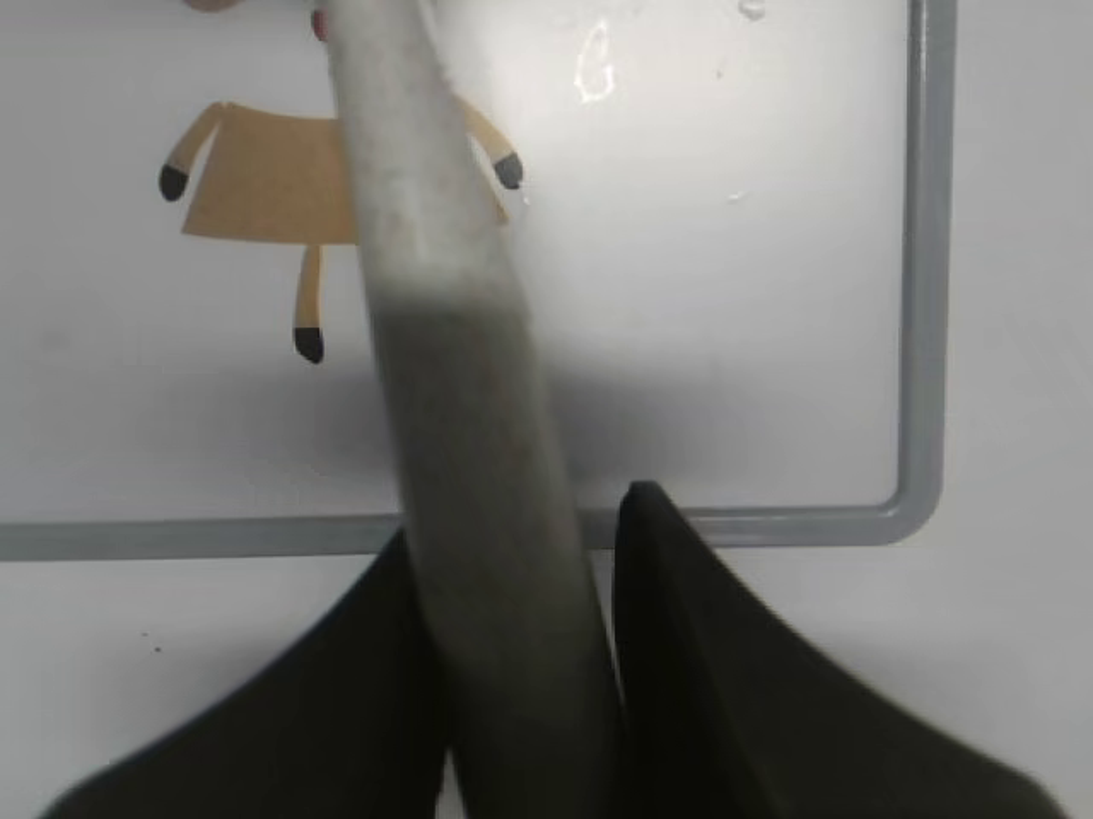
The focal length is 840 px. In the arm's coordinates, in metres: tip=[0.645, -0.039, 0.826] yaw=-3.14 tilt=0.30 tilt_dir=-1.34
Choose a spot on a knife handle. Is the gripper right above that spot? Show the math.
Knife handle: pixel (489, 514)
Spot straight below the gripper: (541, 553)
Gap right in the image ≈ -0.003 m
Gap up in the image ≈ 0.016 m
Image right, in the arm's axes = (cos(yaw), sin(yaw)) = (cos(-3.14), sin(-3.14)) = (-1.000, -0.002)
Image up, in the arm's axes = (-sin(yaw), cos(yaw)) = (0.002, -1.000)
Move = gap right × image right + gap up × image up = -0.003 × (-1.000, -0.002) + 0.016 × (0.002, -1.000) = (0.003, -0.016) m
Goal = tip + move = (0.645, -0.039) + (0.003, -0.016) = (0.648, -0.055) m
Length of the move = √(0.003² + (-0.016)²) = 0.016 m
Lined up (within 0.02 m)? 0.016 < 0.02, so yes
